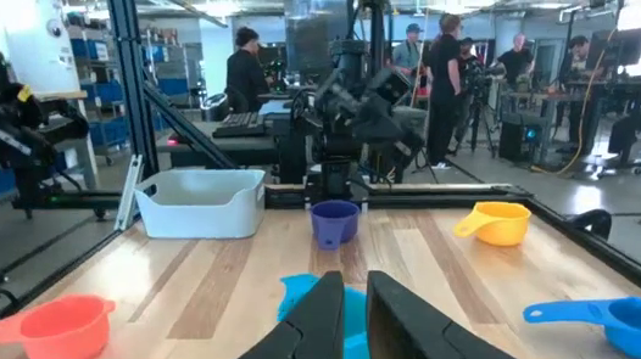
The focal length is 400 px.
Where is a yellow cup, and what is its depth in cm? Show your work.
Location: (499, 219)
Endpoints: (457, 223), (528, 223)
Apparent size = 528 - 457 = 71 px
Actual size ≈ 10.9 cm
Distance from the camera = focal length × actual size / apparent size = 400 × 10.9 / 71 = 61.4 cm
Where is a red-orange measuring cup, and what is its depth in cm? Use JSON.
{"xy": [35, 326], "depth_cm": 35.9}
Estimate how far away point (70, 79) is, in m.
3.774
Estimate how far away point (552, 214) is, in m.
0.689
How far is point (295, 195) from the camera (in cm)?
78.3
